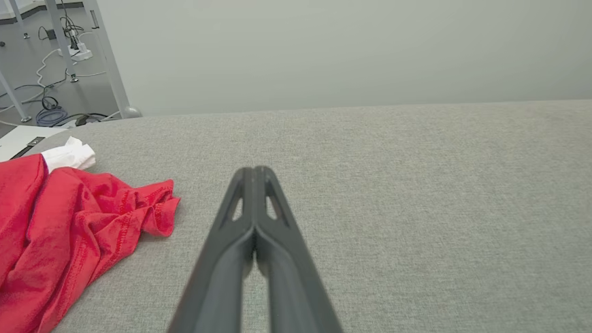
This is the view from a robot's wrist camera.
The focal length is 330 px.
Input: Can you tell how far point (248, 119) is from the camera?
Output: About 17.7 in
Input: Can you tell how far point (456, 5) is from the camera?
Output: About 23.6 in
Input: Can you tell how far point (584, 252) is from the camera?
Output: About 11.0 in
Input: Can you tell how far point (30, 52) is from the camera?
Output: About 68.4 in
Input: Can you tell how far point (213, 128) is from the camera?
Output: About 16.6 in
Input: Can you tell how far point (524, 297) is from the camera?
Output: About 9.8 in
